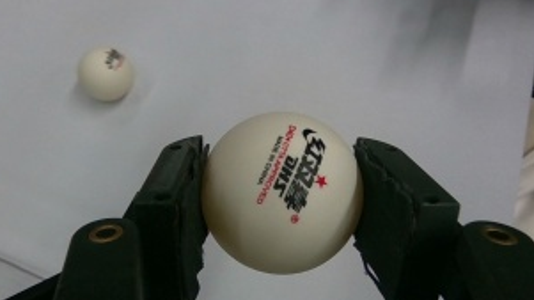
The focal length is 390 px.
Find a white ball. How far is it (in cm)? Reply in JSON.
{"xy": [105, 68], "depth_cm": 26.9}
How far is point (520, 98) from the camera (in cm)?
31.3
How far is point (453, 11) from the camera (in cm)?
34.7
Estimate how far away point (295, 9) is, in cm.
34.3
